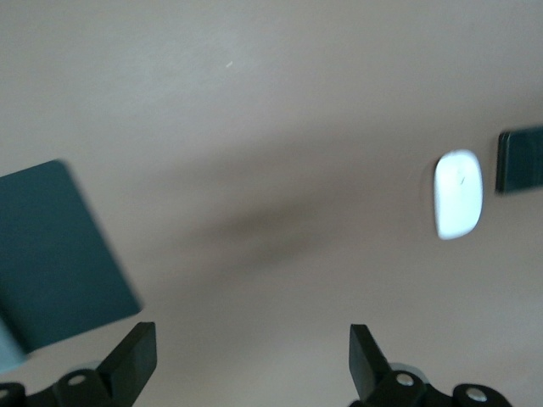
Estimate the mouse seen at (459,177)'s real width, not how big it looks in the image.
64 millimetres.

